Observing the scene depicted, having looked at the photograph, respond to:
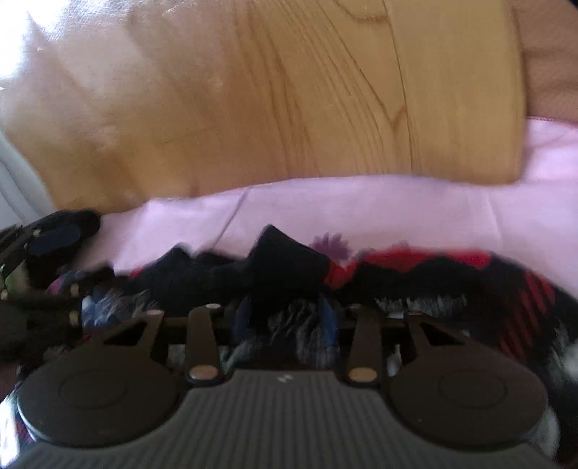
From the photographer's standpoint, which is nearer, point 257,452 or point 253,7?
point 257,452

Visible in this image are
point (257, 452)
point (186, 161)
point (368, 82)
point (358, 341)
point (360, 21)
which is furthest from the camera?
point (186, 161)

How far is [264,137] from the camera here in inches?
10.48

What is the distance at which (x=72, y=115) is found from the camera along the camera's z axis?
26.7 cm

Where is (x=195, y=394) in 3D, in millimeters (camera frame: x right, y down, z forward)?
(-19, 35, 47)

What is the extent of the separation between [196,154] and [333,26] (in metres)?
0.213

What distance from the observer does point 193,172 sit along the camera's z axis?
324 millimetres

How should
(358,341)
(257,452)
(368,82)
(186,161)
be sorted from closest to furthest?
(257,452) < (358,341) < (368,82) < (186,161)

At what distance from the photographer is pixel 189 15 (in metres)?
0.169

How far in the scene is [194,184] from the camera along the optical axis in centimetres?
33.7

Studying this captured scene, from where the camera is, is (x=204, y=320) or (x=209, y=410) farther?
(x=204, y=320)

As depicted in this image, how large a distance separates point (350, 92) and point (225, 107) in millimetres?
124

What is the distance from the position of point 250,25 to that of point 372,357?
0.794ft

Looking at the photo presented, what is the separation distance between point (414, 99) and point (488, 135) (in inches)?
3.11

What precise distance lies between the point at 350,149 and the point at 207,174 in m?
0.177

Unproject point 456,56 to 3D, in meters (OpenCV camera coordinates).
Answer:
(0.142, -0.143, 0.149)

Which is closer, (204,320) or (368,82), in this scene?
(204,320)

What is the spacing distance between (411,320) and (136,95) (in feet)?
1.076

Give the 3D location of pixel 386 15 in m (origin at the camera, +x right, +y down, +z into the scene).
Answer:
(0.080, -0.168, 0.145)

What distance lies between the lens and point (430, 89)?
0.181 meters

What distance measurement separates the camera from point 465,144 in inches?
7.74

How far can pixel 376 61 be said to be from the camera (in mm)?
179

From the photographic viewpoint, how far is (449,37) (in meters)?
0.139
